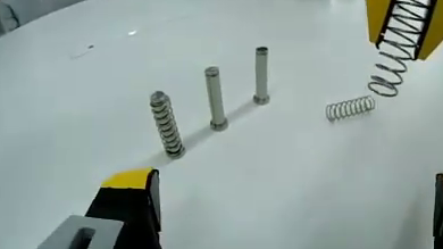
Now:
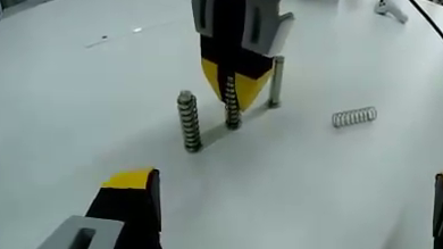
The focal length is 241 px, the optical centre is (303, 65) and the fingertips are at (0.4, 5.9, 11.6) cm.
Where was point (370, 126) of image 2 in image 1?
[368, 117]
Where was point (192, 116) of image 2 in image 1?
[168, 118]
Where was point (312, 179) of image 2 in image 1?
[305, 178]
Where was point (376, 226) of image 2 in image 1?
[380, 221]
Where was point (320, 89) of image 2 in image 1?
[312, 81]
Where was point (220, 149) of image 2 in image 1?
[206, 150]
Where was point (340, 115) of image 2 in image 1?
[334, 106]
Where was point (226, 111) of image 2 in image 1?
[211, 111]
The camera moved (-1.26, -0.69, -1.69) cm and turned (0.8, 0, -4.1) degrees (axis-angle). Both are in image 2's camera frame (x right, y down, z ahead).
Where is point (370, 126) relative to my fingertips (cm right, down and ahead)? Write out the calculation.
In image 1: (368, 117)
Lens distortion: small
Corrected for the turn = (368, 117) rotated by (-0.8, 0, 4.1) degrees = (364, 125)
Shift in x = 364 - 370 = -6 px, too small to triangulate
Depth by eye ≈ 25.9 cm
Right of the camera ≈ 7.5 cm
Down from the camera ≈ 6.9 cm
From the fingertips = (right, down, depth) - fingertips = (7.5, 6.9, 25.9) - (0.4, 5.9, 11.6) = (7.1, 1.0, 14.3) cm
If I closed now, would that point be between the fingertips? no
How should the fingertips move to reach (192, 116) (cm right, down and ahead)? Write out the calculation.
In image 1: (168, 118)
Lens distortion: too large to triangulate
Depth by eye ≈ 17.0 cm
Right of the camera ≈ -8.7 cm
Down from the camera ≈ 4.0 cm
From the fingertips = (right, down, depth) - fingertips = (-8.7, 4.0, 17.0) - (0.4, 5.9, 11.6) = (-9.1, -1.9, 5.4) cm
If I closed now, would that point be between the fingertips? no
